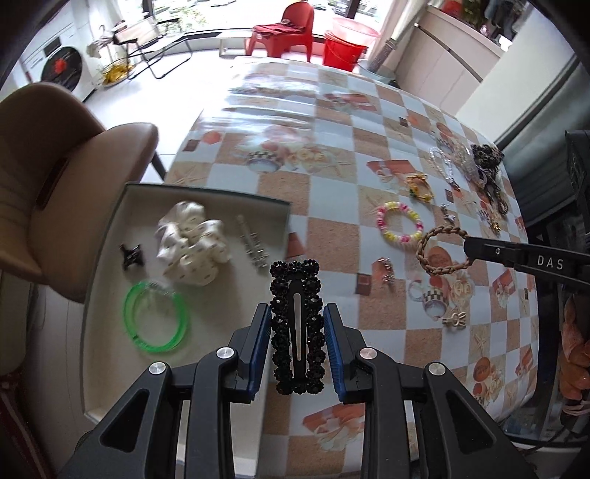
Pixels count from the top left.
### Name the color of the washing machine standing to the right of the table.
The washing machine is at the upper left of the photo, not to the right of the table, and it is white.

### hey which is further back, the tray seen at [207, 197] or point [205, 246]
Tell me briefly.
The tray seen at [207, 197].

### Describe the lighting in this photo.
Daylight, brightest near the window

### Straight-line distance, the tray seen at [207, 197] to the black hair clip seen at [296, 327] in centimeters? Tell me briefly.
About 18.1 cm, straight-line.

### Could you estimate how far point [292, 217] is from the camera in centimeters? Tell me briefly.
I'd say 26.3 cm.

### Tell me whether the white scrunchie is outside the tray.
No, it's inside the tray.

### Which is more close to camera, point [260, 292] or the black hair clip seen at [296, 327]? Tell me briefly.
Should be the black hair clip seen at [296, 327].

